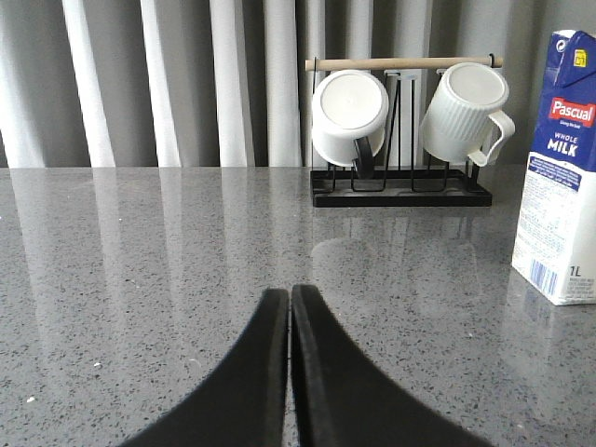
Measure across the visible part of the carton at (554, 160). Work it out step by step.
Actual size ≈ 20.8 cm
Endpoints: (554, 33), (554, 303)
Size in the image = 303 - 33 = 270 px
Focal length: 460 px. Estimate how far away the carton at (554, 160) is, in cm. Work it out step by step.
Distance from the camera = focal length × actual size / size in the image = 460 × 20.8 / 270 = 35.4 cm
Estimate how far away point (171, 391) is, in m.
0.274
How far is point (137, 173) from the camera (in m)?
0.734
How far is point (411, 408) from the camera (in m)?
0.066
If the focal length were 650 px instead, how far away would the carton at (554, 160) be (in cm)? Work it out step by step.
Distance from the camera = focal length × actual size / size in the image = 650 × 20.8 / 270 = 50.1 cm
